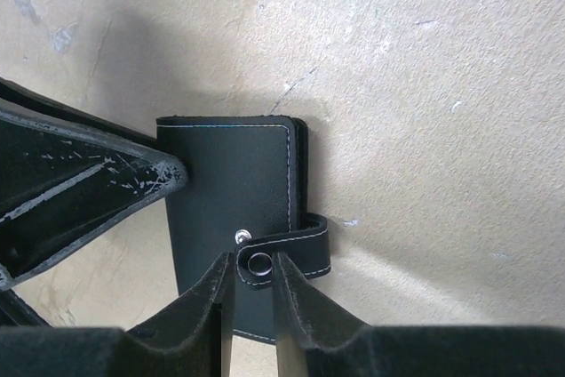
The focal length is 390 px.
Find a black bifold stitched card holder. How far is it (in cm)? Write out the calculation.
Location: (237, 211)
Edge pixels: (233, 117), (263, 340)
Size in the image = sqrt((263 - 233)^2 + (340 - 117)^2) = 225 px
Physical size ≈ 10.5 cm
Distance = focal length * physical size / size in the image = 390 * 10.5 / 225 = 18.2 cm
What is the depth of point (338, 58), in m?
0.143
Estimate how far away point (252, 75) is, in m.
0.164
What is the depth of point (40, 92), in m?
0.242
